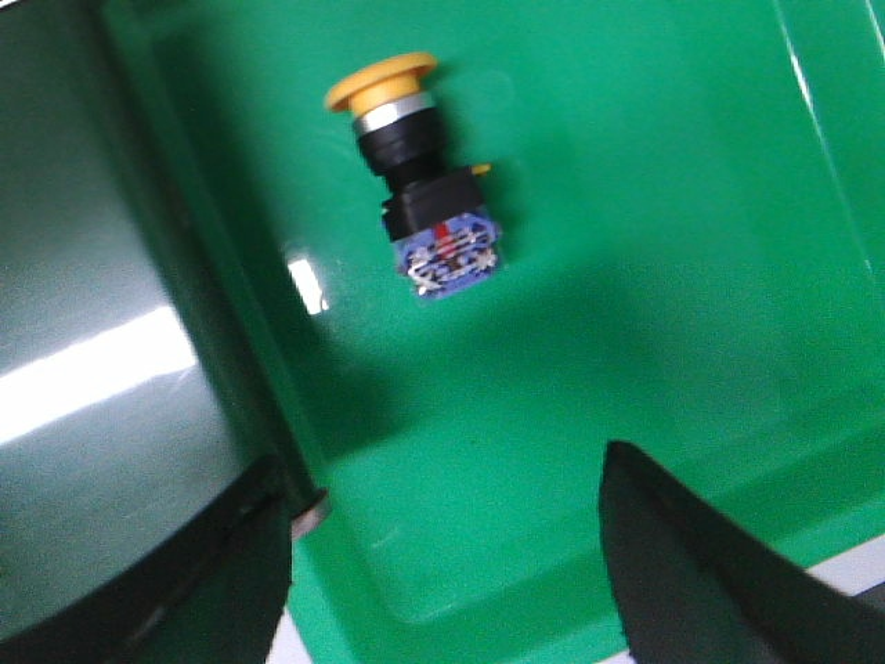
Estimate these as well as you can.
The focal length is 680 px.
Q: left or right to line up w/ the green tray located at (x=686, y=192)?
A) left B) right
A: B
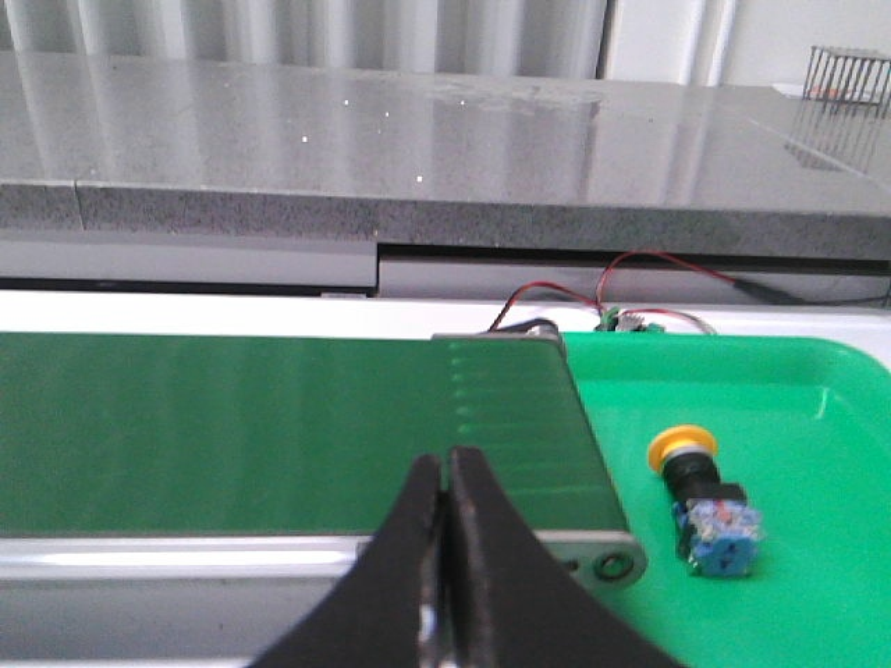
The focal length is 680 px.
Q: left or right to line up w/ the green tray located at (x=797, y=409)?
A) left B) right
A: B
